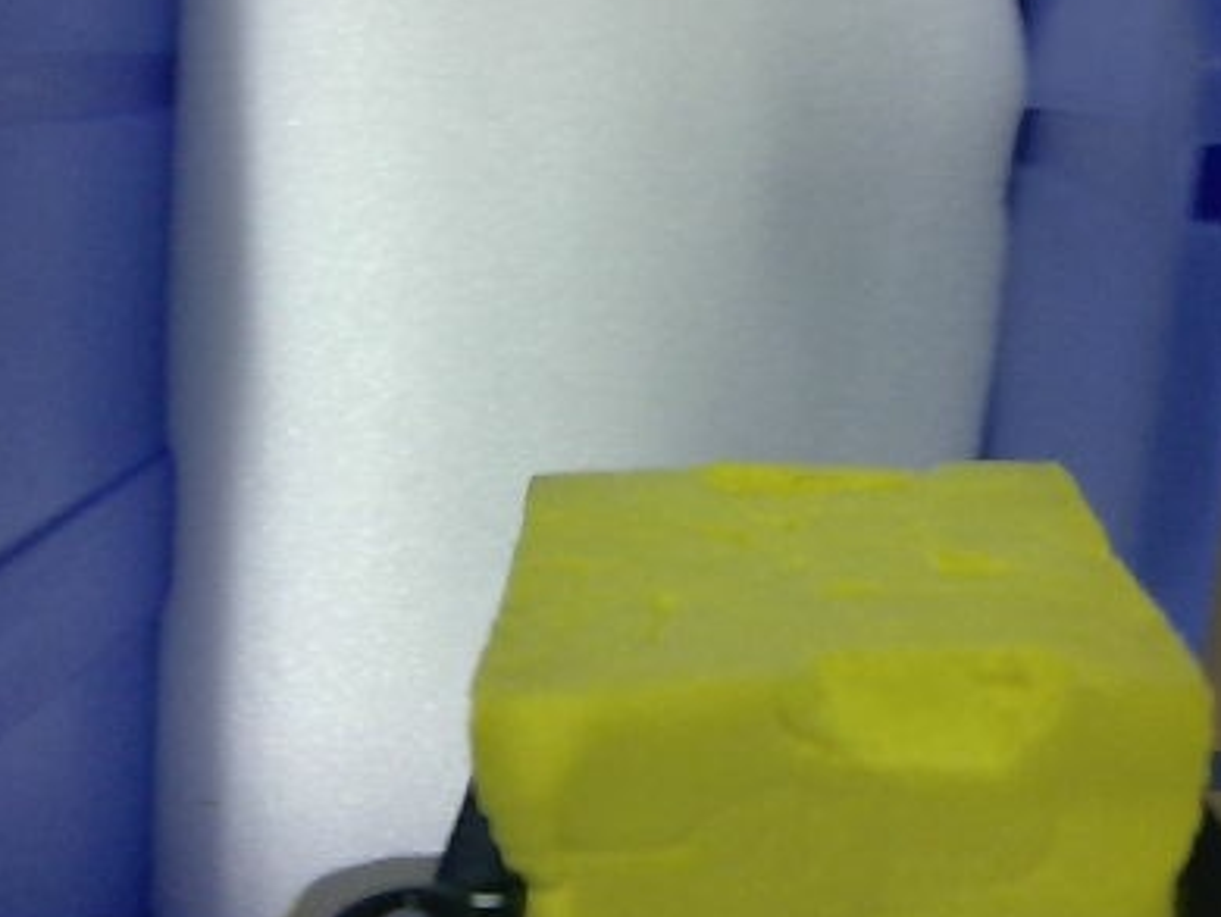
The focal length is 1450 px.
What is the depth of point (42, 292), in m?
0.258
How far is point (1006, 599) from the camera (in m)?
0.125
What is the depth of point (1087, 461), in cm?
22.7
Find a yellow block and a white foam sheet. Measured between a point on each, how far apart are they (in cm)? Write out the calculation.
Yellow block: at (831, 733), depth ≈ 11.5 cm
White foam sheet: at (596, 148), depth ≈ 29.8 cm
Difference across the image ≈ 6.8 cm
Depth difference = 29.8 − 11.5 = 18.3 cm
Straight-line distance = √(difference across the image² + depth difference²) = √(6.8² + 18.3²) = 19.5 cm
